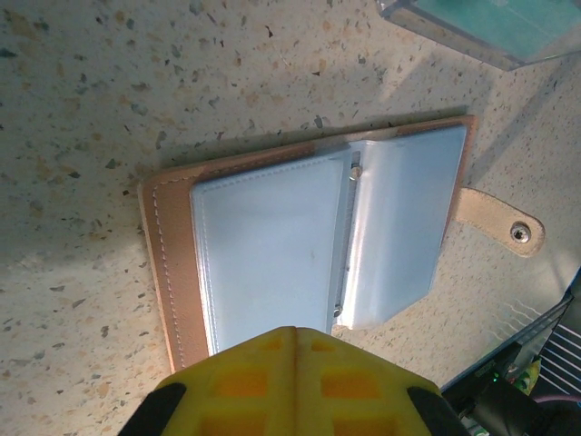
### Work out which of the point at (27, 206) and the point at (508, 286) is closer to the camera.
point at (27, 206)

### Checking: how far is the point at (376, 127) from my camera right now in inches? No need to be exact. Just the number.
6

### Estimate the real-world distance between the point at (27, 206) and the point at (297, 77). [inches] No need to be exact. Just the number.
3

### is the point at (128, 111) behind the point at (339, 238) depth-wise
nope

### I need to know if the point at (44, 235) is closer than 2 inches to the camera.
nope

